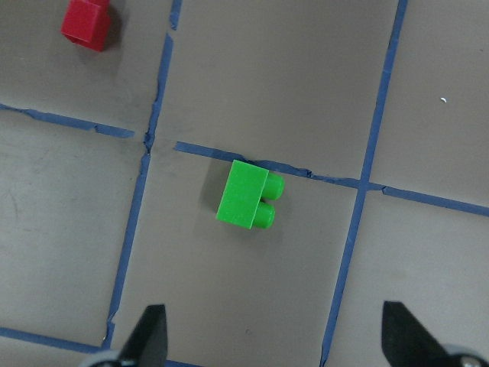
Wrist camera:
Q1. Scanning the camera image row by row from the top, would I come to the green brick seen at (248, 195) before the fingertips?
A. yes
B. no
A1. A. yes

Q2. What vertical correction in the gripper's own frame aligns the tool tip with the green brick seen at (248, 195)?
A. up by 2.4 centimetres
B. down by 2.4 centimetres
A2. A. up by 2.4 centimetres

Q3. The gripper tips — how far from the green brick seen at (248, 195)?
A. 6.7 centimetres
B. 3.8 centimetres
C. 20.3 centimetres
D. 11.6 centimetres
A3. C. 20.3 centimetres

